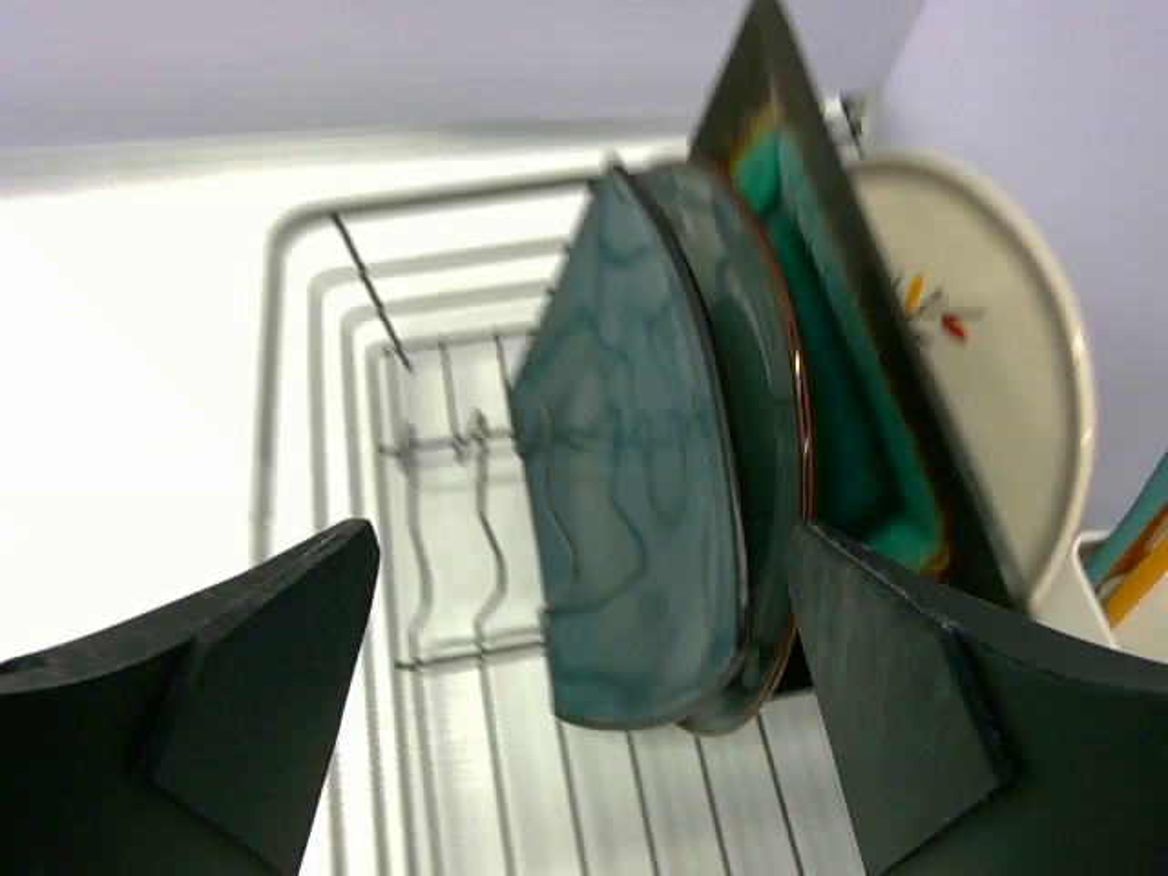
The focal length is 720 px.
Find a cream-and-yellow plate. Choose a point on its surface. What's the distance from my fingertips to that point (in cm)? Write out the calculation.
Where the fingertips would meet: at (577, 535), depth ≈ 14.9 cm
Cream-and-yellow plate: at (995, 356), depth ≈ 22.8 cm
Ahead = object depth - fingertip depth = 22.8 - 14.9 = 7.9 cm
Right of the fingertips ≈ 13.3 cm
Down from the fingertips ≈ -4.6 cm
Straight-line distance = sqrt(ahead^2 + right^2 + down^2) = sqrt(7.9^2 + 13.3^2 + (-4.6)^2) = 16.1 cm
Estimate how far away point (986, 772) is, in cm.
7.5
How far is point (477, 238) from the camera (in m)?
0.46
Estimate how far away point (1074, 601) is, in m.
0.23
